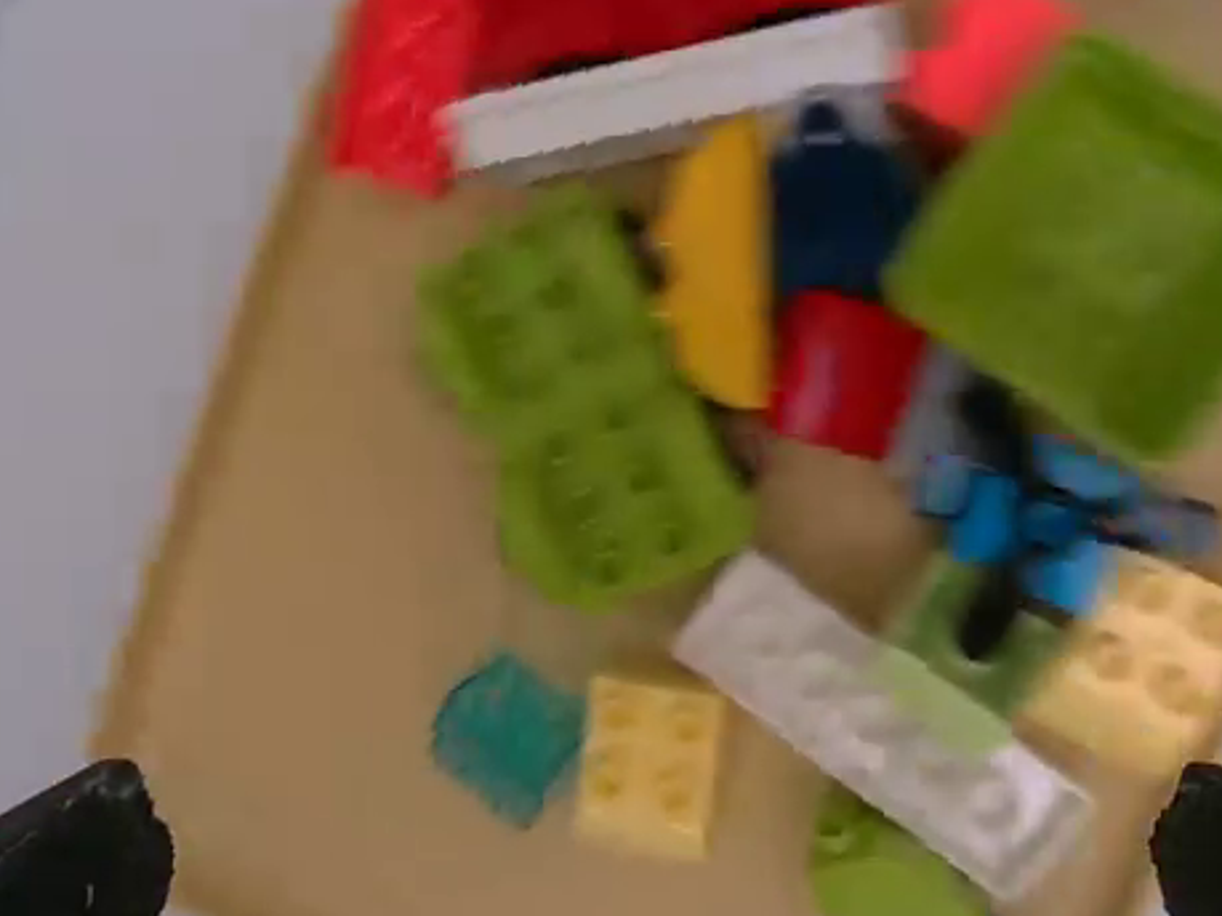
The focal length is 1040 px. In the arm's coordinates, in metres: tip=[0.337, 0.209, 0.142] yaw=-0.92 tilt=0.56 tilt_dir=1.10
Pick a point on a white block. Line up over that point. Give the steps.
White block: pixel (885, 722)
Going straight down, the gripper lands at: (830, 616)
Error right in the picture ≈ 0.013 m
Error up in the picture ≈ -0.025 m
Picture right, in the arm's axes = (cos(yaw), sin(yaw)) = (cos(-0.92), sin(-0.92)) = (0.606, -0.796)
Picture up, in the arm's axes = (-sin(yaw), cos(yaw)) = (0.796, 0.606)
Move = error right · picture right + error up · picture up = 0.013 · (0.606, -0.796) + (-0.025) · (0.796, 0.606) = (-0.012, -0.025) m
Target = tip + move = (0.337, 0.209) + (-0.012, -0.025) = (0.325, 0.184) m
Length of the move = √((-0.012)² + (-0.025)²) = 0.028 m
Lined up to begin with (within 0.02 m)? 0.028 ≥ 0.02, so no
